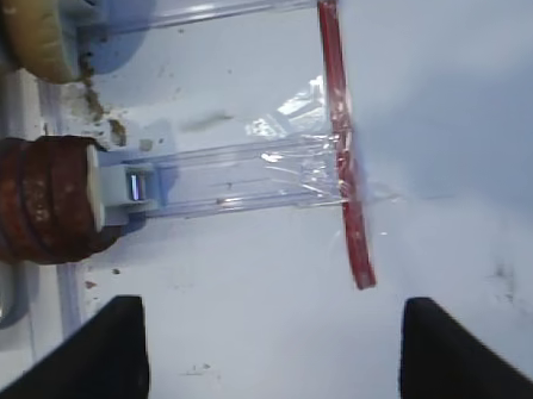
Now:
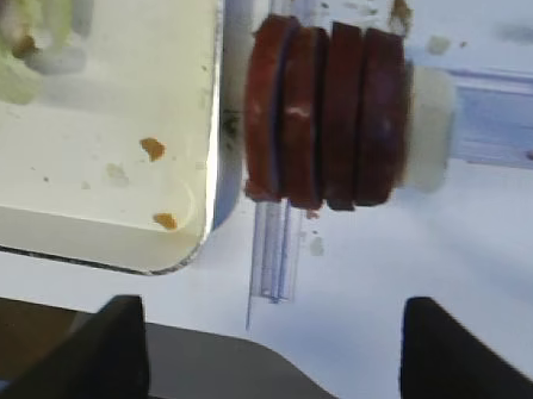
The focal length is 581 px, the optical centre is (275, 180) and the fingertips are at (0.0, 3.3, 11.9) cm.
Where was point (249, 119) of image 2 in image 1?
out of view
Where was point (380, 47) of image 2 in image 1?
[69, 142]
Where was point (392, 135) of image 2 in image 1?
[75, 194]
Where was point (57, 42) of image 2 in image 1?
out of view
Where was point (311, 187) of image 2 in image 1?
[31, 240]
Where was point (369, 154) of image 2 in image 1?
[61, 208]
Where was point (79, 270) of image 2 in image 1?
out of view
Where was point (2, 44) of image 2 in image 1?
out of view
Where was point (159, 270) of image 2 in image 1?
out of view
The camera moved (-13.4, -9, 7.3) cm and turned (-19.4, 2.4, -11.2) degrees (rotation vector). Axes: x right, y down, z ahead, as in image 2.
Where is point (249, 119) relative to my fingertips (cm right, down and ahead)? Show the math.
In image 1: out of view, so can't triangulate
Depth ~ 18.2 cm
Right of the camera = (x - centre x) * depth / focal length = (249 - 275) * 18.2 / 581 = -0.8 cm
Down from the camera = (y - centre y) * depth / focal length = (119 - 180) * 18.2 / 581 = -1.9 cm
From the fingertips = (right, down, depth) - fingertips = (-0.8, -1.9, 18.2) - (0.0, 3.3, 11.9) = (-0.8, -5.2, 6.3) cm
Would closing now pinch that exact spot? no
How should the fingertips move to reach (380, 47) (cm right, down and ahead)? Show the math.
In image 1: (69, 142)
Lens distortion: small
With the camera's turn undone = (69, 142) rotated by (19.4, -2.4, 11.2) degrees = (53, -118)
Disparity in x = 53 - 380 = -327 px
Pixels from centre = 53 - 275 = -222 px
Depth = (focal length * move right - pixels from centre * move ahead) / disparity = (581 * (-13.4) - (-222) * 7.3) / (-327) = (-7785.4 - (-1620.6)) / (-327) = -6164.8 / (-327) = 18.9 cm
Right of the camera = (x - centre x) * depth / focal length = (380 - 275) * 18.9 / 581 = 3.4 cm
Down from the camera = (y - centre y) * depth / focal length = (47 - 180) * 18.9 / 581 = -4.3 cm
From the fingertips = (right, down, depth) - fingertips = (3.4, -4.3, 18.9) - (0.0, 3.3, 11.9) = (3.4, -7.6, 7.0) cm
Would closing now pinch that exact spot? no
